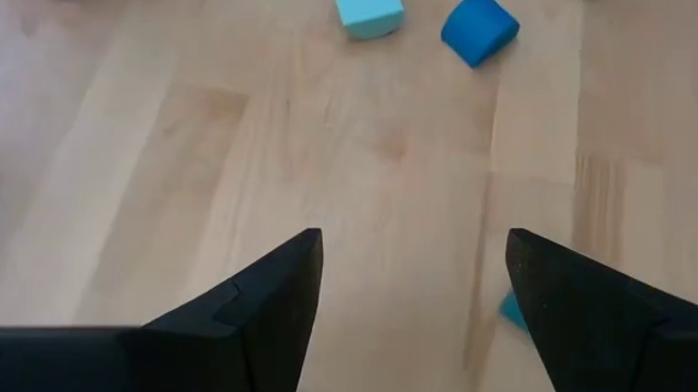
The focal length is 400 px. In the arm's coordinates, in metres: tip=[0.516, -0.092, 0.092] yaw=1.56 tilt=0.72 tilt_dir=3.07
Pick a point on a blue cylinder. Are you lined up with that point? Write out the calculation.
Blue cylinder: at (481, 27)
Spot straight below the gripper: (387, 288)
Error right in the picture: about 0.052 m
Error up in the picture: about 0.139 m
Picture right, in the arm's axes = (cos(yaw), sin(yaw)) = (cos(1.56), sin(1.56)) = (0.011, 1.000)
Picture up, in the arm's axes = (-sin(yaw), cos(yaw)) = (-1.000, 0.011)
Move = error right * picture right + error up * picture up = 0.052 * (0.011, 1.000) + 0.139 * (-1.000, 0.011) = (-0.138, 0.054) m
Target = tip + move = (0.516, -0.092) + (-0.138, 0.054) = (0.378, -0.038) m
Length of the move = sqrt((-0.138)^2 + 0.054^2) = 0.148 m
Lined up (within 0.02 m)? 0.148 >= 0.02, so no
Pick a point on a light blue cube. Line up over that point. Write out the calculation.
Light blue cube: at (369, 6)
Spot straight below the gripper: (387, 288)
Error right in the picture: about -0.011 m
Error up in the picture: about 0.154 m
Picture right, in the arm's axes = (cos(yaw), sin(yaw)) = (cos(1.56), sin(1.56)) = (0.011, 1.000)
Picture up, in the arm's axes = (-sin(yaw), cos(yaw)) = (-1.000, 0.011)
Move = error right * picture right + error up * picture up = -0.011 * (0.011, 1.000) + 0.154 * (-1.000, 0.011) = (-0.154, -0.009) m
Target = tip + move = (0.516, -0.092) + (-0.154, -0.009) = (0.362, -0.101) m
Length of the move = sqrt((-0.154)^2 + (-0.009)^2) = 0.154 m
Lined up to begin with (within 0.02 m)? 0.154 >= 0.02, so no
